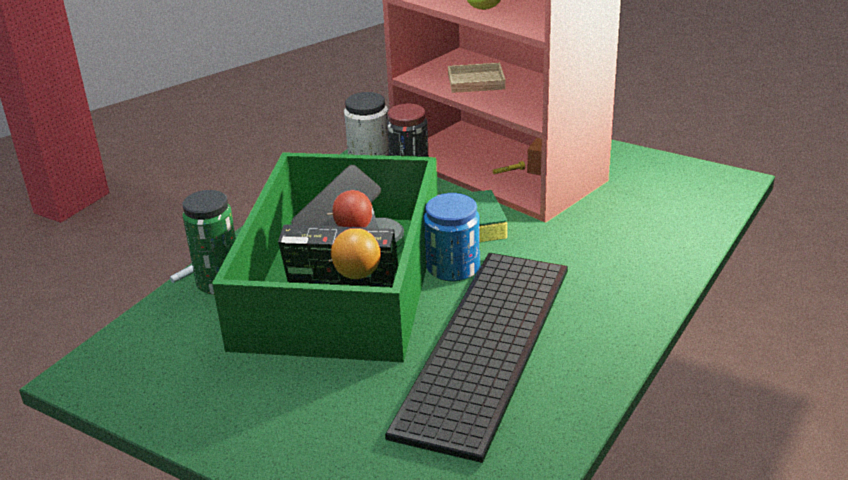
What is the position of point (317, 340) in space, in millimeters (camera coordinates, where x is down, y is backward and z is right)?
(141, -1437, -149)

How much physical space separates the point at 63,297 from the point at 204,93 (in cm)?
147.0

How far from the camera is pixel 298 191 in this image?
5.732 ft

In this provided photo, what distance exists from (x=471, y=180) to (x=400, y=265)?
17.67 inches

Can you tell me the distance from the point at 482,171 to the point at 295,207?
1.140 ft

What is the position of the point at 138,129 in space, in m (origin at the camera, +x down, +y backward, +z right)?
(-0.442, -4.109, -1.142)

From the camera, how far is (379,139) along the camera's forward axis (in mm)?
1834

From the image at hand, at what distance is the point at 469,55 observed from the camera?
75.61 inches

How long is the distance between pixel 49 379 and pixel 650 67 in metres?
3.46

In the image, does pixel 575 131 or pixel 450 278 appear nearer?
pixel 450 278

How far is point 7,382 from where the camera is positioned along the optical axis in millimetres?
2823

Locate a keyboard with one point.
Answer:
(479, 359)

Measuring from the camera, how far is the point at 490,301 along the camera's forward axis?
1.52m

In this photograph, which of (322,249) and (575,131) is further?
(575,131)

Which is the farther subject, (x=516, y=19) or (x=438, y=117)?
(x=438, y=117)

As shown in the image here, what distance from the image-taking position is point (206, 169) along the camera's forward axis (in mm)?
3805

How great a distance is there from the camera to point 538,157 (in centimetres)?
182.2

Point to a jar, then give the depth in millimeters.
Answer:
(366, 124), 1810 millimeters

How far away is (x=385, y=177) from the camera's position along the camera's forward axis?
170.8 centimetres
